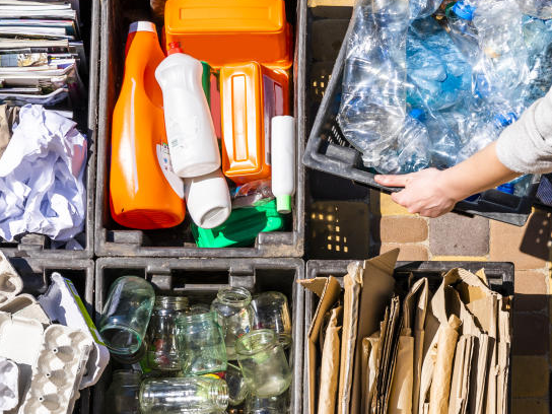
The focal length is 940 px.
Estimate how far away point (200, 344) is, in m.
3.424
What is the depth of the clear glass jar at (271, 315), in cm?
347.9
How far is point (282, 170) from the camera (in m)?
3.318
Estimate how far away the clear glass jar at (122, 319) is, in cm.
335.0
